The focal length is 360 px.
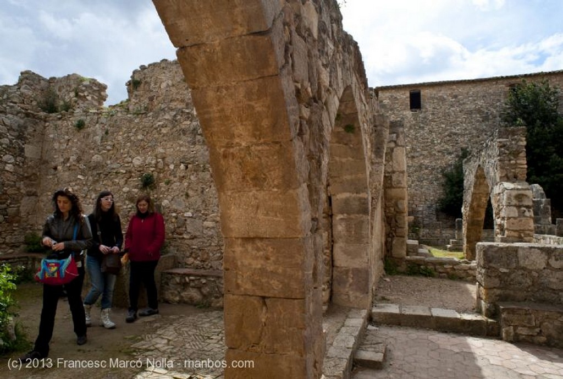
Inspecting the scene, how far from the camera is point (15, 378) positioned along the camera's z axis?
3.18 metres

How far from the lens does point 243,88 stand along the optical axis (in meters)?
2.15

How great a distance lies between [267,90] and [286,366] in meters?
1.77

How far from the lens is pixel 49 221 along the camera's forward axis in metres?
3.71

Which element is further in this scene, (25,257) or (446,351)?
(25,257)

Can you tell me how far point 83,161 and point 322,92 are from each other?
615cm

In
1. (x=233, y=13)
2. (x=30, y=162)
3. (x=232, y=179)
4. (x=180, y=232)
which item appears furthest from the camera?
(x=30, y=162)

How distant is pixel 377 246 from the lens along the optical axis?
23.5 ft

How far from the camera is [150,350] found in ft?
12.7

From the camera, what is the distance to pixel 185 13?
2000 millimetres

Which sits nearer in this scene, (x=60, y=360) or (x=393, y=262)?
(x=60, y=360)

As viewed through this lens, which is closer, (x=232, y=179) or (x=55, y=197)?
(x=232, y=179)

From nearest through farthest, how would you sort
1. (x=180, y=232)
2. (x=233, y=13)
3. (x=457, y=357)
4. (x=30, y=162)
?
(x=233, y=13) < (x=457, y=357) < (x=180, y=232) < (x=30, y=162)

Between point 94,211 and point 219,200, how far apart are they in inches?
107

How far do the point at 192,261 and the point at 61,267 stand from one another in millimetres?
2729

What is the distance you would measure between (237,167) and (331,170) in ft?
10.5

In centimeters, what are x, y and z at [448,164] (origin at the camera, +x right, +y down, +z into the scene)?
(993, -150, 2119)

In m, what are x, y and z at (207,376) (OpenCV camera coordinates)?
(-0.69, 1.74, 3.33)

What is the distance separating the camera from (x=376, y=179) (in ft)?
21.2

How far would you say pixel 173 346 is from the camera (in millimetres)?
3975

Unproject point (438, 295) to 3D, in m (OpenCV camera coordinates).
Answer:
(2.93, 1.98, 6.66)

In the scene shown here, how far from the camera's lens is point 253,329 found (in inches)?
95.7

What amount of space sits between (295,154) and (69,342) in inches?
141
